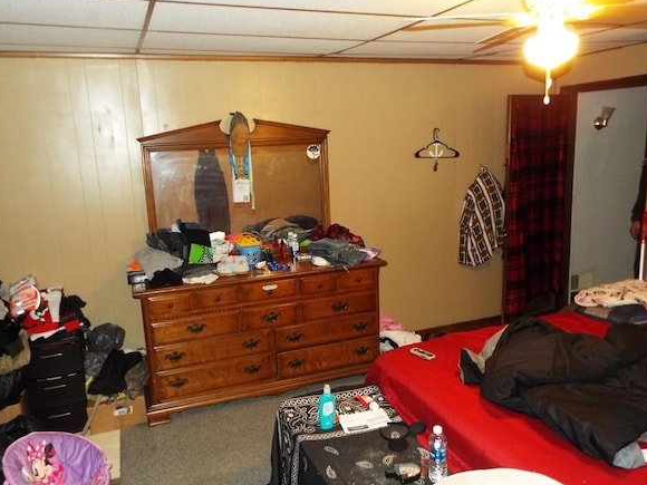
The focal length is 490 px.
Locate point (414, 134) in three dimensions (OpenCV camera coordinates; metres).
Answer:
(0.74, -0.89, 3.97)

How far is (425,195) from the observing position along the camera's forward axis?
4107 millimetres

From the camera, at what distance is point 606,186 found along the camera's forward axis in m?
4.66

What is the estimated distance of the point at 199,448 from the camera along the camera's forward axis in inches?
112

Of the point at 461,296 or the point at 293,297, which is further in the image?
the point at 461,296

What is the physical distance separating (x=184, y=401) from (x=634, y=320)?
106 inches

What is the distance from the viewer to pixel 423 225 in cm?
415

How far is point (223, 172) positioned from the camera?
346cm

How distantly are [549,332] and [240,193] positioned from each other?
86.7 inches

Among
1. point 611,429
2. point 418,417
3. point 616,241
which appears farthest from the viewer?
point 616,241

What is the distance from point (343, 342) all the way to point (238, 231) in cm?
111

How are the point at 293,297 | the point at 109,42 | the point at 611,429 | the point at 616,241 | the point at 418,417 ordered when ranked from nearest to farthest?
the point at 611,429 → the point at 418,417 → the point at 109,42 → the point at 293,297 → the point at 616,241

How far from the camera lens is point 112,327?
10.9 feet

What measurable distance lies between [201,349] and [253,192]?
46.4 inches

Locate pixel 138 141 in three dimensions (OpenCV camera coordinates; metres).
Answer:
(-1.24, -0.68, 3.22)

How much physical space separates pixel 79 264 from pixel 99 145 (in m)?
0.82

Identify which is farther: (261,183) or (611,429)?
(261,183)

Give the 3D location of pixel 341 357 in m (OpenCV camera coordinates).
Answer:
(0.13, 0.81, 3.45)

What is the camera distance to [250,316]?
10.4 ft

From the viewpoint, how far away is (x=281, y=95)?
3543mm

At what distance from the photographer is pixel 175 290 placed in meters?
2.96

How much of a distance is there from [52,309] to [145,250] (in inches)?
25.6

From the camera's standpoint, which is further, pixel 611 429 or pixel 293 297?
pixel 293 297
